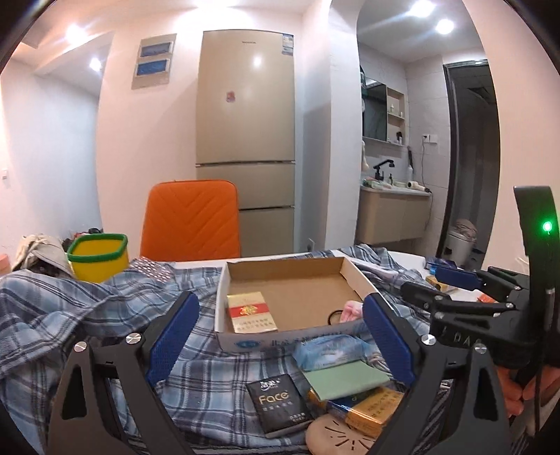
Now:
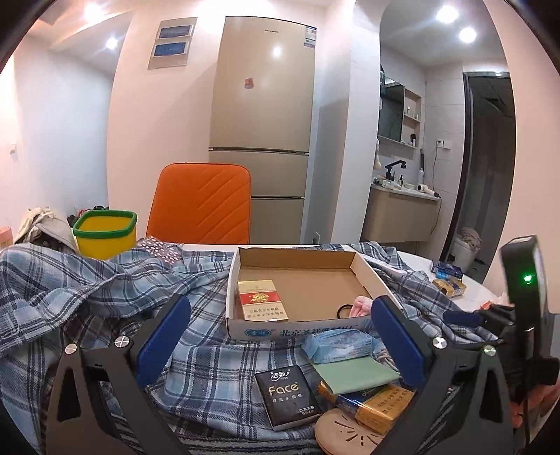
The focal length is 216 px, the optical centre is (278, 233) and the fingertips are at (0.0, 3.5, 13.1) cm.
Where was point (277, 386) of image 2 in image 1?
[268, 395]
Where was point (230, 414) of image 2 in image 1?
[223, 423]
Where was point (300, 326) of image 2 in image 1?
[289, 335]
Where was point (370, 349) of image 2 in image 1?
[360, 353]
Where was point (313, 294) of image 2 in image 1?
[303, 302]
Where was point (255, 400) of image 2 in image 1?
[248, 409]
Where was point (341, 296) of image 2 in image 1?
[332, 302]
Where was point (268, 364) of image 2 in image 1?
[259, 374]
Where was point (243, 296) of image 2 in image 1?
[233, 310]
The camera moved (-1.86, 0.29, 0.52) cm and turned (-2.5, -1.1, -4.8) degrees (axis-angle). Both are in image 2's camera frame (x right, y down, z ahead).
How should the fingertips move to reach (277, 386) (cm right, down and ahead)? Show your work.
Same point in image 1: (268, 395)
Lens distortion: too large to triangulate
Depth ≈ 16.6 cm
Right of the camera ≈ -0.1 cm
Down from the camera ≈ 14.5 cm
From the fingertips = (right, down, depth) - fingertips = (-0.1, 14.5, 16.6) - (0.0, 3.5, 13.1) = (-0.1, 11.0, 3.5) cm
Would closing now pinch that exact spot? no
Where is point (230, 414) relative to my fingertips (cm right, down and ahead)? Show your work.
Same point in image 1: (223, 423)
Lens distortion: too large to triangulate
Depth ≈ 13.6 cm
Right of the camera ≈ -4.3 cm
Down from the camera ≈ 15.9 cm
From the fingertips = (right, down, depth) - fingertips = (-4.3, 15.9, 13.6) - (0.0, 3.5, 13.1) = (-4.3, 12.4, 0.5) cm
Would closing now pinch that exact spot? no
